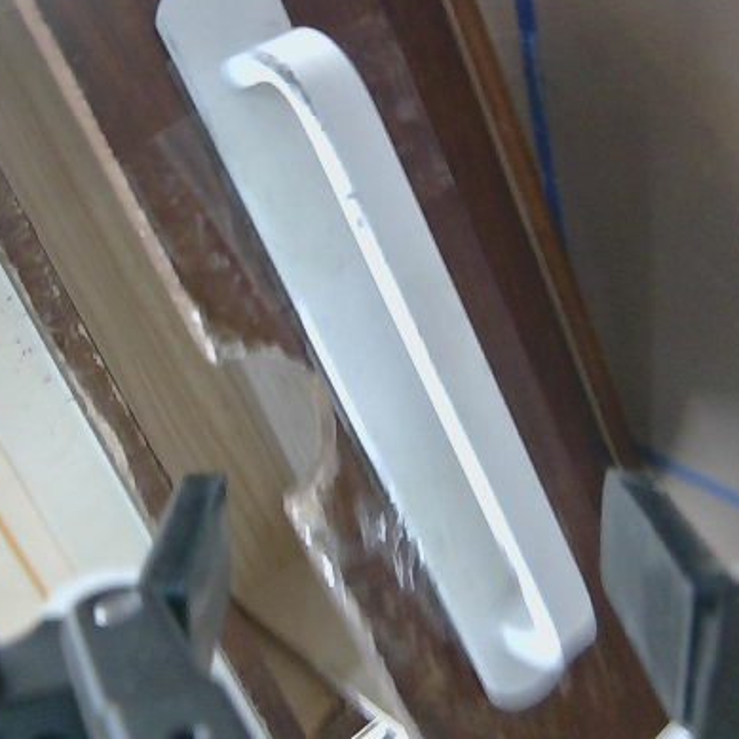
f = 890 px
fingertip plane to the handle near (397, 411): 5 cm
